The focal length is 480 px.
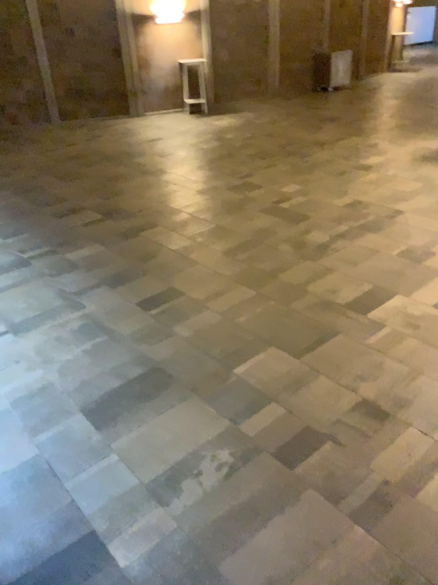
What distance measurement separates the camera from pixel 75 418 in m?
2.86

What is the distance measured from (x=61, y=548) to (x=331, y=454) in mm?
1368

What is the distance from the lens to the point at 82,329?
146 inches

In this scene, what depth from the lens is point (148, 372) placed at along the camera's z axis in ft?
10.5

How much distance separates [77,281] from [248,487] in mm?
2686

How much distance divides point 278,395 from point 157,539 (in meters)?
1.12

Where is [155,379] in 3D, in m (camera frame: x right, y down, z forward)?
(-0.41, 0.61, 3.14)

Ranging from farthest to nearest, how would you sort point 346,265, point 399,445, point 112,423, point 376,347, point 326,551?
1. point 346,265
2. point 376,347
3. point 112,423
4. point 399,445
5. point 326,551

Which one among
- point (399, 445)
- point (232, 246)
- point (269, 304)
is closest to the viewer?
point (399, 445)

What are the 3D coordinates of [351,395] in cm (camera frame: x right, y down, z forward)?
(80, 66, 290)

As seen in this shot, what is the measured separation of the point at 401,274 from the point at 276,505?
8.44 ft

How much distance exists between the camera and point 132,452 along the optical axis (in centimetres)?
261

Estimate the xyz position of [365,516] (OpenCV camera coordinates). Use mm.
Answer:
(669, 1047, 2195)

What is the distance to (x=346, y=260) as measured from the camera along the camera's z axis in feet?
14.6

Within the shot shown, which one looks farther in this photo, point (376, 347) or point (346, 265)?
point (346, 265)

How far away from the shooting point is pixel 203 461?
253 centimetres

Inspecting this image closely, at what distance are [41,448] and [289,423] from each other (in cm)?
139

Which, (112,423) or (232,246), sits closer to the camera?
(112,423)

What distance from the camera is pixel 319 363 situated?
3189mm

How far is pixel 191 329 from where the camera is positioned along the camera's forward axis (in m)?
3.62

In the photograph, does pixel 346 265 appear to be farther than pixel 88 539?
Yes

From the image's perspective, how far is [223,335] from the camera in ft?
11.6

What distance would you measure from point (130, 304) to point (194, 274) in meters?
0.70
